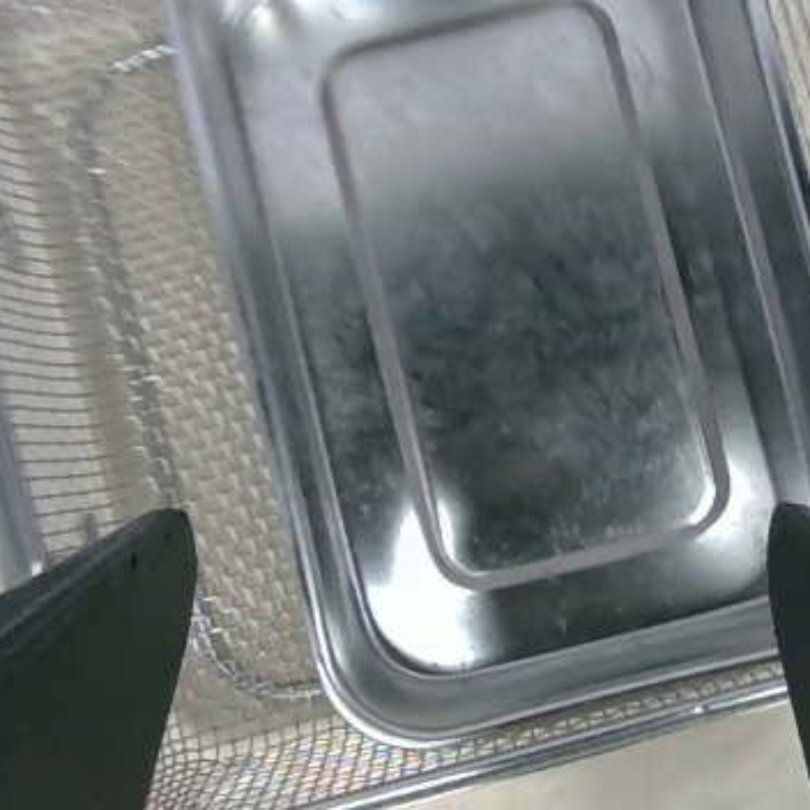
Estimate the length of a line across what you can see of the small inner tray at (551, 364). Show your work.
Actual span ~ 16.6 cm
Edges: (249, 335), (800, 205)
Span in pixels = sqrt((800 - 249)**2 + (335 - 205)**2) = 566 px
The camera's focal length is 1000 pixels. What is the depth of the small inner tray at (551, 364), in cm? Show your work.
Depth = focal length * actual span / span in pixels = 1000 * 16.6 / 566 = 29.3 cm
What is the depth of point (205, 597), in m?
0.308
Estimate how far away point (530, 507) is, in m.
0.302
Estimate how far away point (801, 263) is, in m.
0.291
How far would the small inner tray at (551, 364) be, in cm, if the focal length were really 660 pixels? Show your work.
Depth = focal length * actual span / span in pixels = 660 * 16.6 / 566 = 19.4 cm
